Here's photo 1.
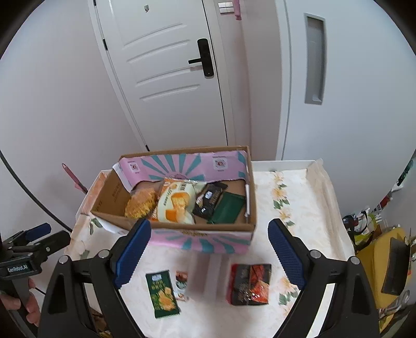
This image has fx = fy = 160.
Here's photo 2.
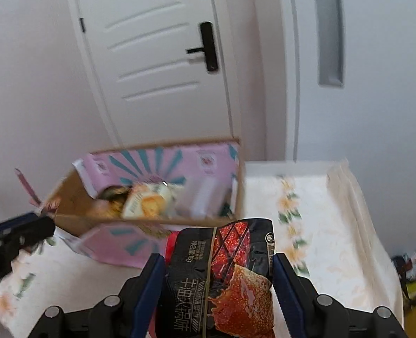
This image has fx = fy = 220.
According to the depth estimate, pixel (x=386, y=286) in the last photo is 15.5 cm from the camera.
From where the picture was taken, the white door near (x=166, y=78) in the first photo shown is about 93.3 cm away.
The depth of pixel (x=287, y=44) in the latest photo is 27.7 cm.
